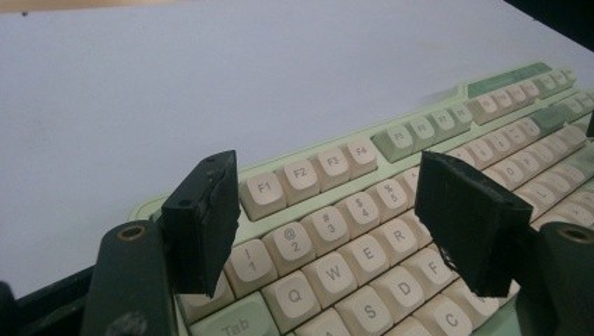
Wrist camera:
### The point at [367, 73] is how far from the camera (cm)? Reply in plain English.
The point at [367, 73] has a depth from the camera of 27.6cm.

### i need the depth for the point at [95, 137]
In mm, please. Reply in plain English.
The camera is separated from the point at [95, 137] by 181mm.

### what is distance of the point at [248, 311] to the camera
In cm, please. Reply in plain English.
From the viewpoint of this photo, the point at [248, 311] is 10.7cm away.

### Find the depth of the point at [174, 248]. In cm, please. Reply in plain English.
From the lens, the point at [174, 248] is about 6.8cm away.

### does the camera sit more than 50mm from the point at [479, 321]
yes

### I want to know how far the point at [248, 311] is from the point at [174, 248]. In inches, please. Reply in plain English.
Between the point at [248, 311] and the point at [174, 248], the distance is 2.1in.

